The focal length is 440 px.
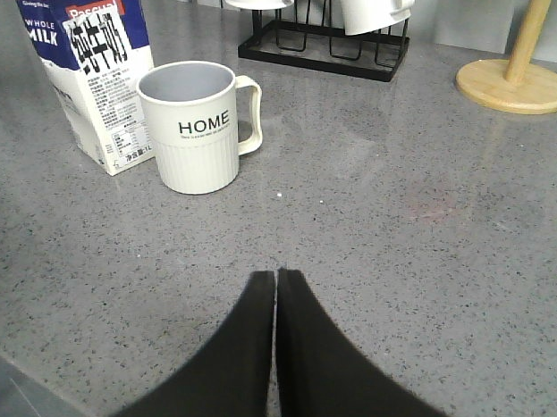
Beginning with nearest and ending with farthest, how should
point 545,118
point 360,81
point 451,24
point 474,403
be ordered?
point 474,403, point 545,118, point 360,81, point 451,24

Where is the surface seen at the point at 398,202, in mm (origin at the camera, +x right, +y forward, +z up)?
(108, 398, 6)

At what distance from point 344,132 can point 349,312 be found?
23.7 cm

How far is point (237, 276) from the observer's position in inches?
13.15

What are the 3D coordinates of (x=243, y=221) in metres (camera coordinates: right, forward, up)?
(-0.030, 0.379, -0.012)

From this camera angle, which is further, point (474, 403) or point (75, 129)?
point (75, 129)

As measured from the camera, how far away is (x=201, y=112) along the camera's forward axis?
1.168 feet

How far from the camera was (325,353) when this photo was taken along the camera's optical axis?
0.076 metres

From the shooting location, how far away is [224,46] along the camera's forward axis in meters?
0.669

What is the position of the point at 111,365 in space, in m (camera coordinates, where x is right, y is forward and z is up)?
(-0.105, 0.282, -0.099)

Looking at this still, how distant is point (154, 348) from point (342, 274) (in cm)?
14.3

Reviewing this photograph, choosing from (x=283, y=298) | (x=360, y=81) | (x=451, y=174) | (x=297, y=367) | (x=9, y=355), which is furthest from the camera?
(x=360, y=81)

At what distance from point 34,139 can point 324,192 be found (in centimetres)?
31.6

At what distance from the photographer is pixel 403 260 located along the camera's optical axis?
0.345 metres

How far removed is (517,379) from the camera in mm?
274

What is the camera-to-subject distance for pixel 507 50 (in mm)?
638

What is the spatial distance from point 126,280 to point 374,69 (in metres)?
0.444

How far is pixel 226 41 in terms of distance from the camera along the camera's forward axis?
0.682 metres

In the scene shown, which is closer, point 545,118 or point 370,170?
point 370,170

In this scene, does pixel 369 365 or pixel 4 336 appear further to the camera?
pixel 4 336

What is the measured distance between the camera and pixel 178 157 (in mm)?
378

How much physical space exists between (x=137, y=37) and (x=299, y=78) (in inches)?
10.04

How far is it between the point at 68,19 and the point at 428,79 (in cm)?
43.4
